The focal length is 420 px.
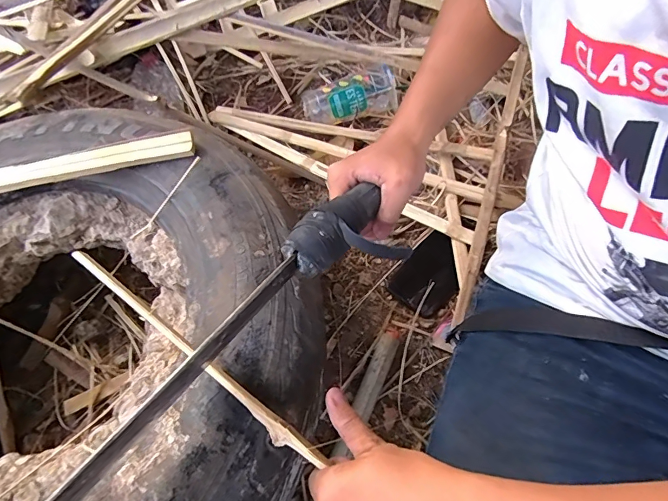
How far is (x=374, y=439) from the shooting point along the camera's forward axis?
28.2cm

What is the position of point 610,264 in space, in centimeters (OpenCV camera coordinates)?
(21.5, 1.1, 32.5)

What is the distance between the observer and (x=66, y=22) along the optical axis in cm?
76.4

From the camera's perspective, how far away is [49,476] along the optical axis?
0.340 m

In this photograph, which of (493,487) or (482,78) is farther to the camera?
(482,78)

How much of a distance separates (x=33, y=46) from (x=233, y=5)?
0.301 m

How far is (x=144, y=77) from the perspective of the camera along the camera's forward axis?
2.737 feet

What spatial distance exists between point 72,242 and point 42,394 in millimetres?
199

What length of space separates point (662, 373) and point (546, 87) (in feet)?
0.842

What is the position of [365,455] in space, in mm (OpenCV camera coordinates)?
(21, 133, 272)

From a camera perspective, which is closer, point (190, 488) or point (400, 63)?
point (190, 488)

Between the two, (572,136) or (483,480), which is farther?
(572,136)

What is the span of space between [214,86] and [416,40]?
0.412 metres

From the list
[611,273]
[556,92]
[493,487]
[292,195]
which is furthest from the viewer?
[292,195]

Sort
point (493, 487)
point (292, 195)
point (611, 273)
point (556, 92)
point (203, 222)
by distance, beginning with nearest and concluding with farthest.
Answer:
point (493, 487), point (556, 92), point (611, 273), point (203, 222), point (292, 195)

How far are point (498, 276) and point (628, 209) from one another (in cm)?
18.0

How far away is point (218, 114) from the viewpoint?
29.32 inches

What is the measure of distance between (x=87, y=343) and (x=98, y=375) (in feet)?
0.181

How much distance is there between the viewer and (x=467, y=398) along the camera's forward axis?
1.249 feet

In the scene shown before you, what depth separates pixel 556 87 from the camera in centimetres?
28.1

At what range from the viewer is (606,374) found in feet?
1.199

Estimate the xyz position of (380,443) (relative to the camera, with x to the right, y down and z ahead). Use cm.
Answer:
(3.1, 13.0, 28.1)

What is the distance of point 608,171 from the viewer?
294mm
